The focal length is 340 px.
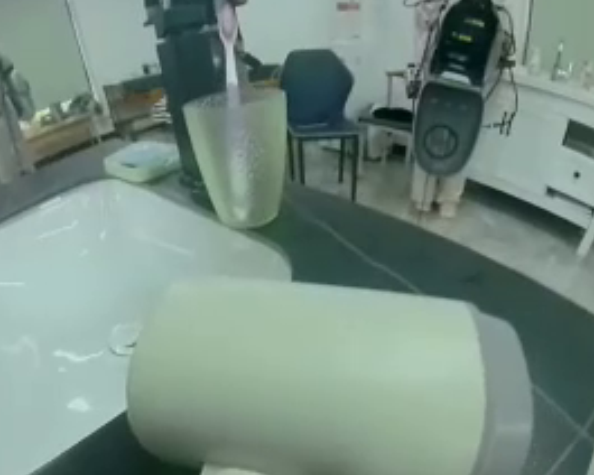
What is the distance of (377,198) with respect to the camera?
2.274 m

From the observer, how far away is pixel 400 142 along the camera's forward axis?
2.756 meters

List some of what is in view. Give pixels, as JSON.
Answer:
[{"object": "dark sink counter", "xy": [509, 301]}, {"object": "single white basin", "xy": [39, 323]}]

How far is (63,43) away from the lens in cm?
340.9

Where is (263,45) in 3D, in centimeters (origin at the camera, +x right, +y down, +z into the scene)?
(-25.3, -177.7, 310.6)

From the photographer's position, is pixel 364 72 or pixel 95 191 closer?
pixel 95 191

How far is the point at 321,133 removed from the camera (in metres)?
1.862

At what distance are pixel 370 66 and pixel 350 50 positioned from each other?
19.7 cm

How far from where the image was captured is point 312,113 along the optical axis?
2009 millimetres

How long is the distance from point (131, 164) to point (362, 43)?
2.655 metres

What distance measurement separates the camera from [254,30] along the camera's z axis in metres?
3.093

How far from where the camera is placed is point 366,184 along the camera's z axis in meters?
2.436

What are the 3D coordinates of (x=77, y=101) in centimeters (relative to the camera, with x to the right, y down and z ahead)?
(-260.2, -184.5, 373.7)

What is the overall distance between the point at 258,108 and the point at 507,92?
205.9cm

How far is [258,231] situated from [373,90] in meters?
2.712

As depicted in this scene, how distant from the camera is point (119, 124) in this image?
4025 mm
